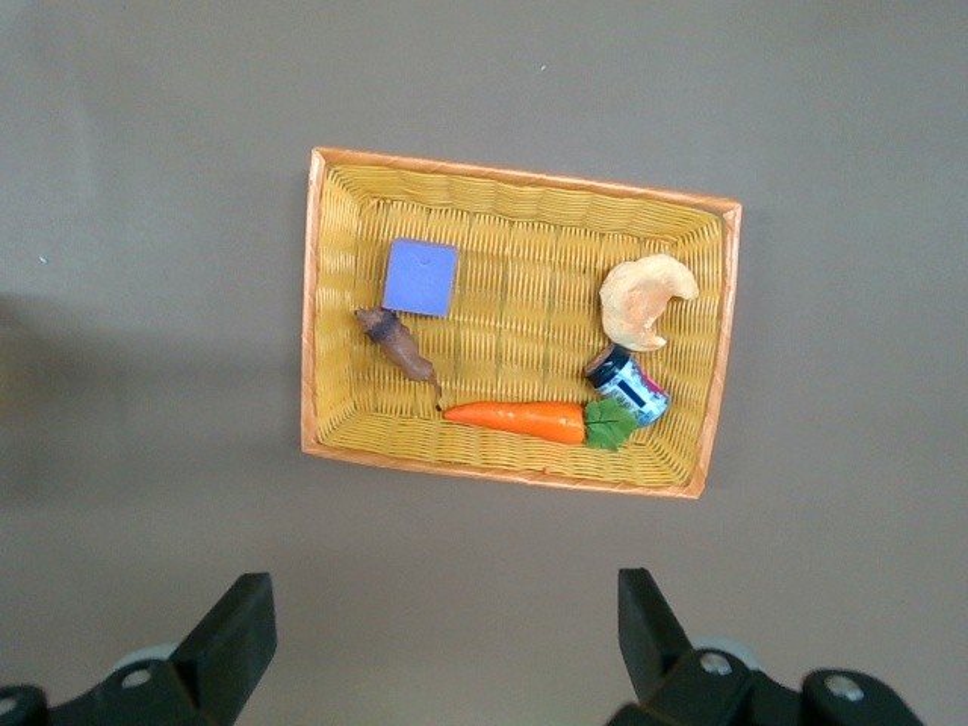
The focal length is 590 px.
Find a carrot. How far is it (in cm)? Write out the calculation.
Location: (555, 422)
Endpoints: (469, 423), (584, 423)
Span in pixels = 584 − 469 = 115 px
True span ≈ 11.5 cm
Depth = focal length × true span ÷ span in pixels = 590 × 11.5 ÷ 115 = 59.0 cm
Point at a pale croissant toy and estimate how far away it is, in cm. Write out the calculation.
Location: (637, 291)
Endpoints: (614, 341), (671, 258)
Span in pixels = √((671 − 614)² + (341 − 258)²) = 101 px
True span ≈ 9.4 cm
Depth = focal length × true span ÷ span in pixels = 590 × 9.4 ÷ 101 = 54.9 cm
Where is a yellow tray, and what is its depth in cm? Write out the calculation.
Location: (539, 238)
Endpoints: (304, 301), (726, 352)
Span in pixels = √((726 − 304)² + (352 − 301)²) = 425 px
True span ≈ 39.0 cm
Depth = focal length × true span ÷ span in pixels = 590 × 39.0 ÷ 425 = 54.1 cm
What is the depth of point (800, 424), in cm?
61.2
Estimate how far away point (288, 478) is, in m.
0.615
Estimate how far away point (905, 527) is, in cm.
62.8
